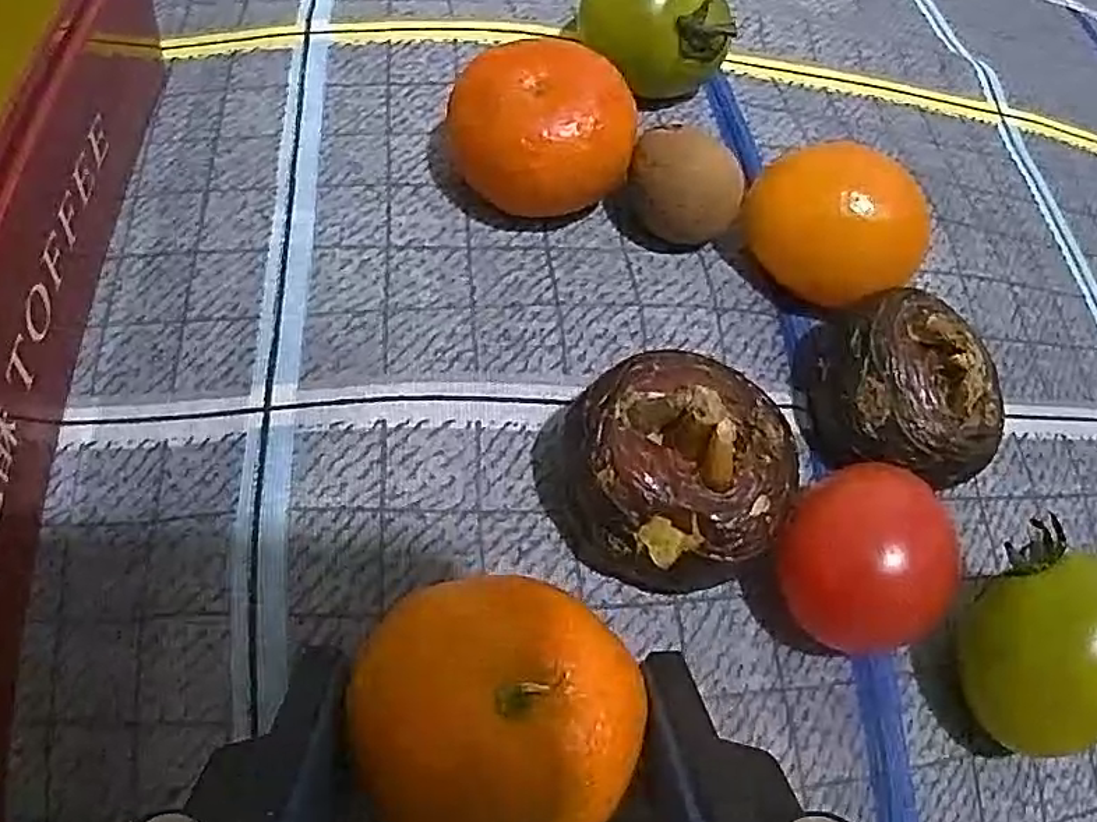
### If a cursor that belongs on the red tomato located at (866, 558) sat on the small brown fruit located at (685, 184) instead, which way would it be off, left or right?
left

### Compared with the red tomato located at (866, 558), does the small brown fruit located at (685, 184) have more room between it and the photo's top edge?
no

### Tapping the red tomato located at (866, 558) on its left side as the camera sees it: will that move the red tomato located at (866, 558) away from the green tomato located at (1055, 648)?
no

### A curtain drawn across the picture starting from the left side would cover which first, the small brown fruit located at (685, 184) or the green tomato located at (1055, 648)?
the small brown fruit

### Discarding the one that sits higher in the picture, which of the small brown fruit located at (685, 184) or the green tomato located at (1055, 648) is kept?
the green tomato

